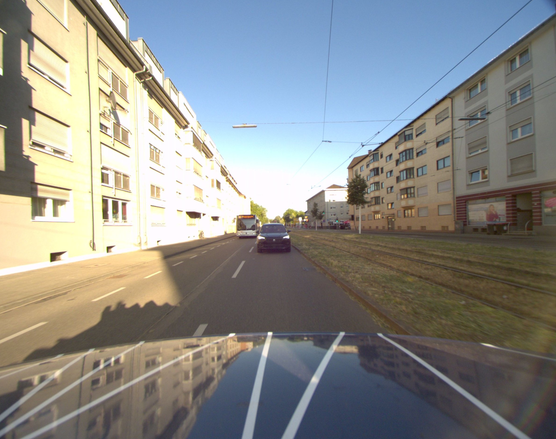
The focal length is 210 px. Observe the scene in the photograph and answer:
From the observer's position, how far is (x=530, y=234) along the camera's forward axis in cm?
1724

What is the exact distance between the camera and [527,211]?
61.9ft

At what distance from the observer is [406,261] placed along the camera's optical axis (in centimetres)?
849

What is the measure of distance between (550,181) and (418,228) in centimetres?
1480

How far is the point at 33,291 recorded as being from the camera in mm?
5297

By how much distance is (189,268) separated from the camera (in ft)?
27.5

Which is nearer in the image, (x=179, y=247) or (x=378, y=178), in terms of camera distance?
(x=179, y=247)

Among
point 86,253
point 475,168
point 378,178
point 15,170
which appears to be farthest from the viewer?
point 378,178

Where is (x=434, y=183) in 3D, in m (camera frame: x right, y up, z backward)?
(19.46, 4.51, -27.66)

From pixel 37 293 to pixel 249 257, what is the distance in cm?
747

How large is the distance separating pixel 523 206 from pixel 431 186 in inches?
380

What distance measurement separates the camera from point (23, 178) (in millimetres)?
6957

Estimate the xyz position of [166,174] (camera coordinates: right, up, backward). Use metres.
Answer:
(-9.25, 3.65, -17.32)

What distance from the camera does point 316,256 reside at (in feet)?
30.4

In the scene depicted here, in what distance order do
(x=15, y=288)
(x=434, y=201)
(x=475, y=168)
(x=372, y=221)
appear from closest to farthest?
(x=15, y=288), (x=475, y=168), (x=434, y=201), (x=372, y=221)

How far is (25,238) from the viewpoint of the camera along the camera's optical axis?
692cm

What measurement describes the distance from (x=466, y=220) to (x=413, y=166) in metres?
11.1

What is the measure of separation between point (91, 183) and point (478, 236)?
2876cm

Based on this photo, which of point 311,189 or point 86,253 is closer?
point 86,253

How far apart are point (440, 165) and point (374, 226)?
18401 millimetres

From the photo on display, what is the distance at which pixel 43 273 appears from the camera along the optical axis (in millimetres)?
7142

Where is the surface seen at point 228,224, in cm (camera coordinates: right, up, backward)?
(-1050, -101, -4433)
